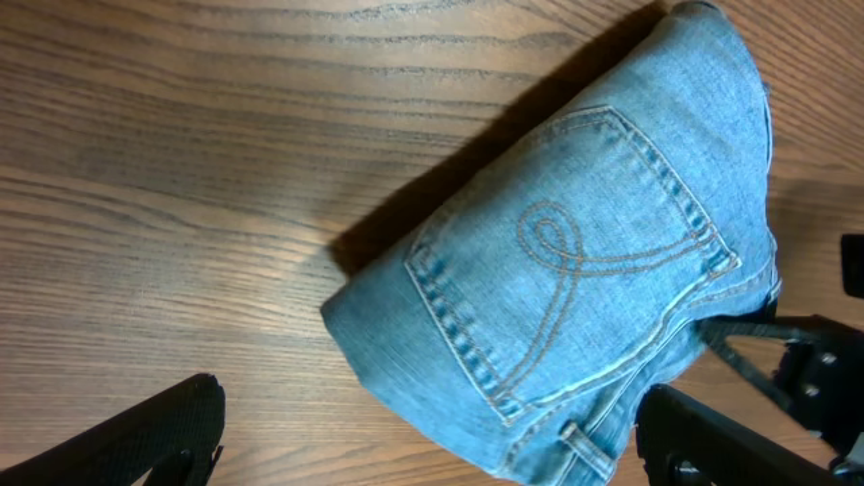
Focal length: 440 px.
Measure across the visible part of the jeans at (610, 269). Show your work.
Actual size ≈ 22.5 cm
Edges: (420, 431), (770, 134)
Size in the image = √((770 - 420)² + (431 - 134)²) = 459 px
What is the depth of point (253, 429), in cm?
27.0
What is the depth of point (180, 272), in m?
0.208
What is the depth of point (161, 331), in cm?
22.0
